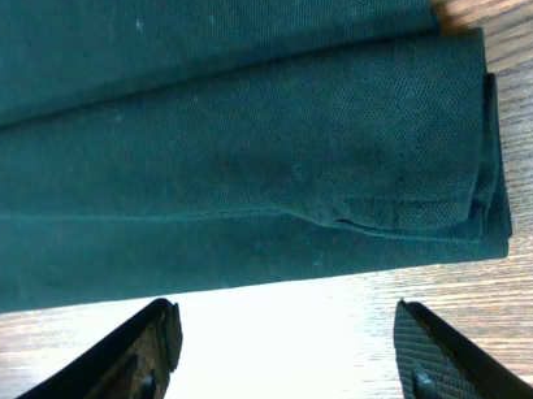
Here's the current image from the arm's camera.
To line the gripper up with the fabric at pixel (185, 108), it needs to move 0.04 metres left.
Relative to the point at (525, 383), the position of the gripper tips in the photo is higher.
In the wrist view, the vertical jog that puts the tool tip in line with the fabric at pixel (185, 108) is 0.03 metres up.
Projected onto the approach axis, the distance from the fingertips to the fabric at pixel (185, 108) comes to 0.07 metres.
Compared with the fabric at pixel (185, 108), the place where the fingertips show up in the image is lower.
